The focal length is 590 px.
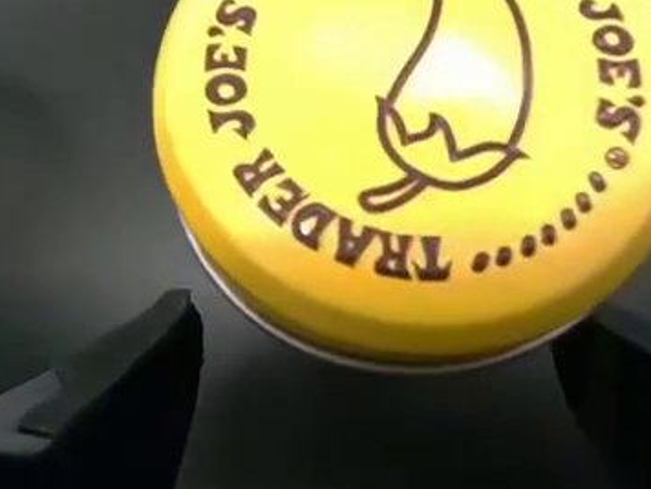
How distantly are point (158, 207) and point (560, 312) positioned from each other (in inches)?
5.00

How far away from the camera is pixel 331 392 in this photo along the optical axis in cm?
15.3

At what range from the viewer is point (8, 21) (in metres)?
0.184

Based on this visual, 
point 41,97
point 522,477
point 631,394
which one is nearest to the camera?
point 631,394

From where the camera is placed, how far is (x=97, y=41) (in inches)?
7.07

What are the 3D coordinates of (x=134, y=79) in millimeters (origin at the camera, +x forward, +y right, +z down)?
(175, -58, -50)

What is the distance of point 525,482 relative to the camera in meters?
0.145

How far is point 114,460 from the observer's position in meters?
0.071

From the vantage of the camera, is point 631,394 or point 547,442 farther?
point 547,442

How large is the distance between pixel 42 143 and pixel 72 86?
20 millimetres

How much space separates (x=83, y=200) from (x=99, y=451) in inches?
4.56

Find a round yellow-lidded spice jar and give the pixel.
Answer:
(423,116)

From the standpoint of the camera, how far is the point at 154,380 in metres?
0.082

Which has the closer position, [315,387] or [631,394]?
[631,394]

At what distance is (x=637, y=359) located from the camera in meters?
0.082

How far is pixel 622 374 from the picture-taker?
0.085 m

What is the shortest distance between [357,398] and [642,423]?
3.15 inches

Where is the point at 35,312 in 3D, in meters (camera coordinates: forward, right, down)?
(0.164, -0.080, 0.019)
